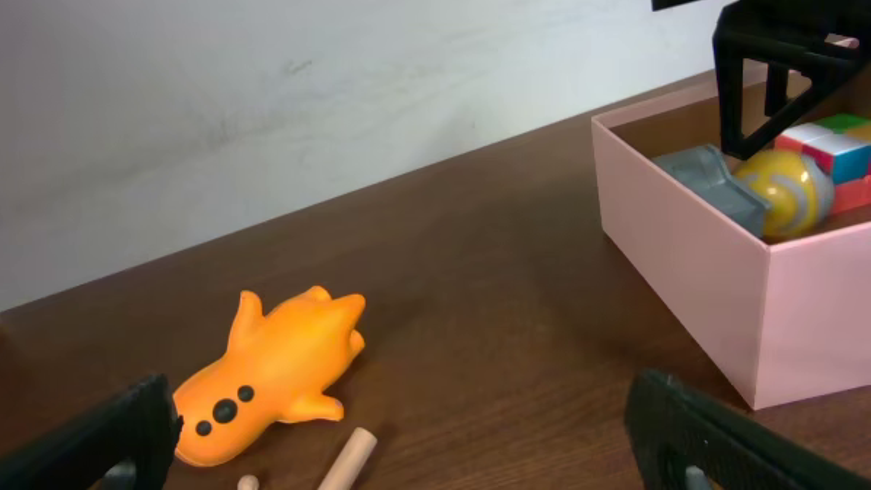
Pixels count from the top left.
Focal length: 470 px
### Tallying items from right to left across the image, does the yellow ball near (x=781, y=174) get tallied before the orange toy near (x=293, y=349)? Format: JSON
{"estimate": "yes"}

### With respect to the orange toy near (x=293, y=349), does a rightward slide of the gripper in the camera image move it away from it or toward it? Format: JSON
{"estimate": "away from it"}

